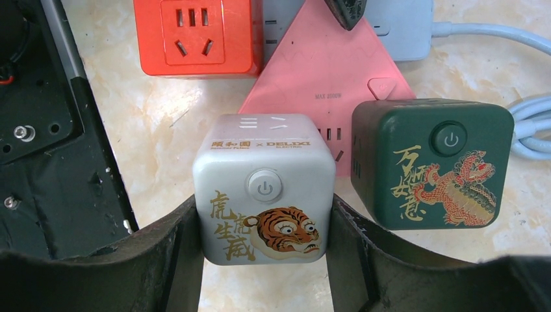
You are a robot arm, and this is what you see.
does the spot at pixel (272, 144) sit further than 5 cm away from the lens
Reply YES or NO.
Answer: YES.
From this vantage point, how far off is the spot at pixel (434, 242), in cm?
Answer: About 20.2 cm.
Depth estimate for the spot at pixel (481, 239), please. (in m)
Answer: About 0.200 m.
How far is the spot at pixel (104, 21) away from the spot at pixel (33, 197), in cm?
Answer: About 15.3 cm.
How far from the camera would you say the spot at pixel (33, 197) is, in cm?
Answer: About 21.5 cm.
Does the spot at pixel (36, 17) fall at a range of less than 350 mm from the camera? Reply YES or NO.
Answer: YES.
